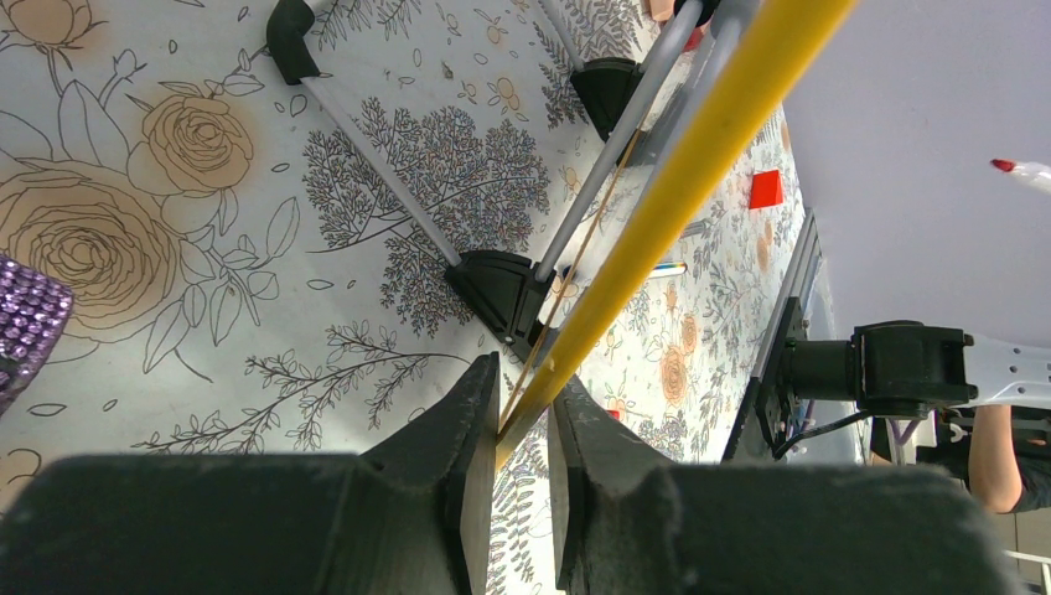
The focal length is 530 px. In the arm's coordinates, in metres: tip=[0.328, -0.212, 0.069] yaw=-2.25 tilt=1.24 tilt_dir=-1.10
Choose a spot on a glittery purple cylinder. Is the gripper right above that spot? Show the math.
Glittery purple cylinder: at (34, 304)
Going straight down, the gripper lands at: (389, 373)
Gap right in the image: about -0.099 m
Gap up in the image: about 0.009 m
Image right, in the arm's axes = (cos(yaw), sin(yaw)) = (cos(-2.25), sin(-2.25)) = (-0.628, -0.778)
Image up, in the arm's axes = (-sin(yaw), cos(yaw)) = (0.778, -0.628)
Move = gap right * image right + gap up * image up = -0.099 * (-0.628, -0.778) + 0.009 * (0.778, -0.628) = (0.069, 0.071) m
Target = tip + move = (0.328, -0.212) + (0.069, 0.071) = (0.397, -0.141) m
Length of the move = sqrt(0.069^2 + 0.071^2) = 0.099 m
Lined up (within 0.02 m)? 0.099 >= 0.02, so no
